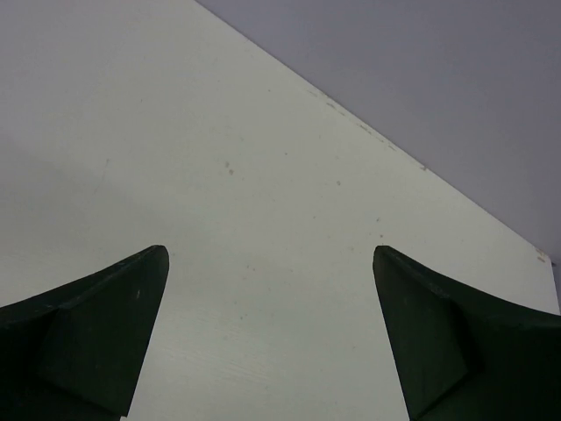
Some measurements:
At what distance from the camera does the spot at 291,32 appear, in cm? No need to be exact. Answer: 52 cm
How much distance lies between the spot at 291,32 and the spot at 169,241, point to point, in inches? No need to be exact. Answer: 14 in
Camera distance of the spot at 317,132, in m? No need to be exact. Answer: 0.55 m
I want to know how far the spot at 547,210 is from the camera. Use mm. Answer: 696 mm
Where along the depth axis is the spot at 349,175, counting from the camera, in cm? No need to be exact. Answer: 56 cm
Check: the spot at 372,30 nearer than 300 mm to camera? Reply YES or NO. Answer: NO
